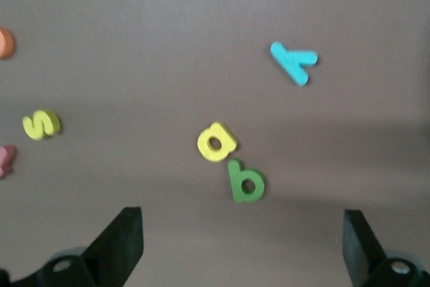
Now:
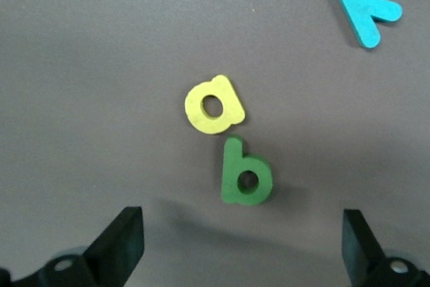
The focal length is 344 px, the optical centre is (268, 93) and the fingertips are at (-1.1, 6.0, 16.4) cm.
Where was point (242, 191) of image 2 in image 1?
[246, 192]
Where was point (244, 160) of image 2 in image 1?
[242, 173]
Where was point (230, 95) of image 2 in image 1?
[223, 134]
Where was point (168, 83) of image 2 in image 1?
[185, 134]
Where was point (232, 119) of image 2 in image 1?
[229, 148]
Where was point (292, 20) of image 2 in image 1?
[251, 77]
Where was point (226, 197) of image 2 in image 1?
[237, 199]
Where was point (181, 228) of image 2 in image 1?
[214, 225]
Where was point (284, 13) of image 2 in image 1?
[245, 73]
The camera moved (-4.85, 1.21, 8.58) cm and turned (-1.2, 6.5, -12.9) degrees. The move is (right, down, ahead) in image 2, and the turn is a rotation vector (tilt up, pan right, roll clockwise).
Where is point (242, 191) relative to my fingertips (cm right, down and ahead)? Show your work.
Same point in image 1: (246, 192)
Lens distortion: small
Without the rotation = (246, 192) rotated by (1.2, -6.5, 12.9) degrees = (186, 174)
Parallax in x = 186 − 242 = -56 px
Pixels from centre = 186 − 268 = -82 px
Depth = (focal length × move right − pixels from centre × move ahead) / parallax = (344 × (-4.85) − (-82) × 8.58) / (-56) = (-1668.4 − (-703.56)) / (-56) = -964.84 / (-56) = 17.2 cm
Right of the camera = (x − centre x) × depth / focal length = (242 − 268) × 17.2 / 344 = -1.3 cm
Down from the camera = (y − centre y) × depth / focal length = (191 − 93) × 17.2 / 344 = 4.9 cm
From the fingertips = (right, down, depth) − fingertips = (-1.3, 4.9, 17.2) − (-1.1, 6.0, 16.4) = (-0.2, -1.1, 0.8) cm
If I closed now, would that point be between the fingertips? maybe
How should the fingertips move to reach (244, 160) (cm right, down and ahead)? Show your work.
Same point in image 1: (242, 173)
Lens distortion: small
Without the rotation = (242, 173) rotated by (1.2, -6.5, 12.9) degrees = (186, 155)
Parallax in x = 186 − 244 = -58 px
Pixels from centre = 186 − 268 = -82 px
Depth = (focal length × move right − pixels from centre × move ahead) / parallax = (344 × (-4.85) − (-82) × 8.58) / (-58) = (-1668.4 − (-703.56)) / (-58) = -964.84 / (-58) = 16.6 cm
Right of the camera = (x − centre x) × depth / focal length = (244 − 268) × 16.6 / 344 = -1.2 cm
Down from the camera = (y − centre y) × depth / focal length = (160 − 93) × 16.6 / 344 = 3.2 cm
From the fingertips = (right, down, depth) − fingertips = (-1.2, 3.2, 16.6) − (-1.1, 6.0, 16.4) = (-0.1, -2.8, 0.2) cm
If I closed now, would that point be between the fingertips? no
